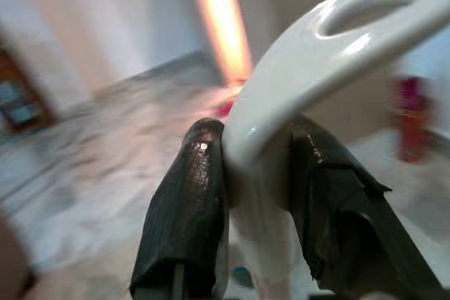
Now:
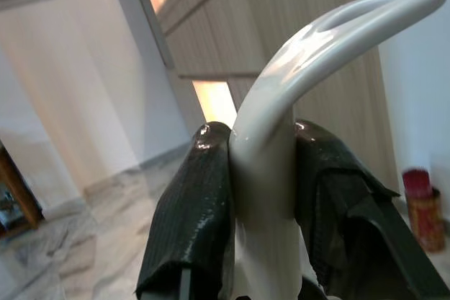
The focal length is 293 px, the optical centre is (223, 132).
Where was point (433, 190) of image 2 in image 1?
[428, 100]
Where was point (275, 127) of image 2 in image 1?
moved
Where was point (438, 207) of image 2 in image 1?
[428, 117]
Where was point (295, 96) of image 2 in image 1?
moved
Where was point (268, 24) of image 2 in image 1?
out of view
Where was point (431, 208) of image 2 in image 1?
[420, 117]
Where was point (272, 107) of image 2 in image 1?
moved
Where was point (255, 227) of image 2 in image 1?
on the gripper
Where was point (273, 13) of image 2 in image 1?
out of view
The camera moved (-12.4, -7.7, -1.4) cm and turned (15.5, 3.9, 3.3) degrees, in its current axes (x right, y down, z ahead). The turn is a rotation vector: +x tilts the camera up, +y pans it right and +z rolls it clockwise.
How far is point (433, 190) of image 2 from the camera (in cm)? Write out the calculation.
Same point in image 1: (428, 100)
Lens distortion: small
Corrected for the turn = (428, 100) rotated by (-15.5, -3.9, -3.3) degrees = (400, 169)
Parallax in x = 400 - 433 = -33 px
Pixels from centre = 400 - 223 = 177 px
Depth = (focal length · move right - pixels from centre · move ahead) / parallax = (293 · (-12.4) - 177 · (-1.4)) / (-33) = (-3633.2 - (-247.8)) / (-33) = -3385.4 / (-33) = 102.6 cm
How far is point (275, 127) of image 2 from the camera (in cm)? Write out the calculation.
Same point in image 1: it moved, so can't triangulate
Estimated depth ≈ 6.8 cm
